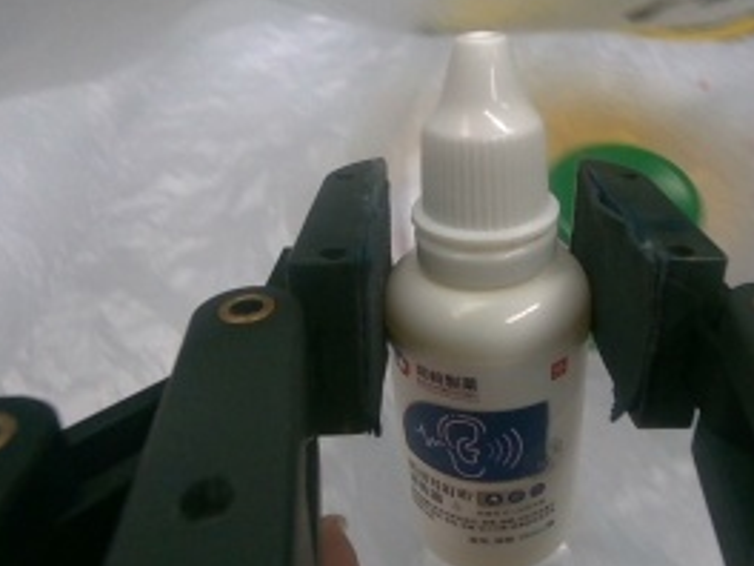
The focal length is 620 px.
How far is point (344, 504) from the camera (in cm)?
15.1
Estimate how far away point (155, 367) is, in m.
0.17
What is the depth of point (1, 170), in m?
0.21
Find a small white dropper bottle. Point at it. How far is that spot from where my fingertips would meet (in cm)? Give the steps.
Where the fingertips would meet: pixel (476, 225), depth ~ 10.8 cm
Small white dropper bottle: pixel (486, 338), depth ~ 7.9 cm
Ahead = object depth - fingertip depth = 7.9 - 10.8 = -2.9 cm
Right of the fingertips ~ 0.0 cm
Down from the fingertips ~ 1.6 cm
Distance = sqrt(ahead**2 + right**2 + down**2) = sqrt((-2.9)**2 + 0.0**2 + 1.6**2) = 3.3 cm
